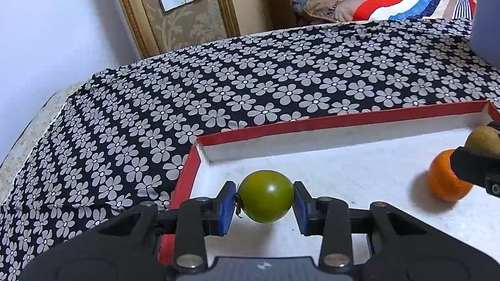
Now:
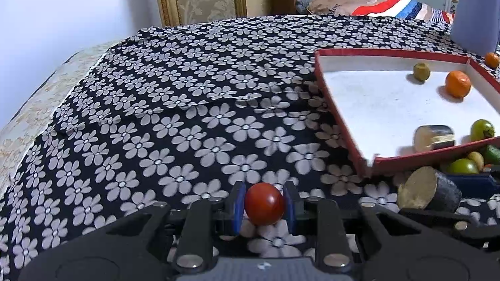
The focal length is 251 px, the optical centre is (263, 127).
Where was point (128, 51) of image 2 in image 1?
[80, 102]
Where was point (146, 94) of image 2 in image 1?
[65, 175]
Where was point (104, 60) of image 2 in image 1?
[62, 113]
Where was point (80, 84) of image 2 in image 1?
[37, 145]
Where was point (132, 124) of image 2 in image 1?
[47, 214]
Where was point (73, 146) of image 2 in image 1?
[16, 225]
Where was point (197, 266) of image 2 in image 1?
on the gripper
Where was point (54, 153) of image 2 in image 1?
[7, 228]
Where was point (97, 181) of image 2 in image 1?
[23, 267]
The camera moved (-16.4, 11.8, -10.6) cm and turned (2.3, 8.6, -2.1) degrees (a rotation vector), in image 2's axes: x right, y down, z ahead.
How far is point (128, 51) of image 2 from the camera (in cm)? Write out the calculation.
In image 1: (80, 102)
Lens distortion: too large to triangulate
Estimated depth ≈ 49.0 cm
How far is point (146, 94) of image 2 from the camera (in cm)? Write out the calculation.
In image 1: (65, 175)
Lens distortion: too large to triangulate
Estimated depth ≈ 33.5 cm
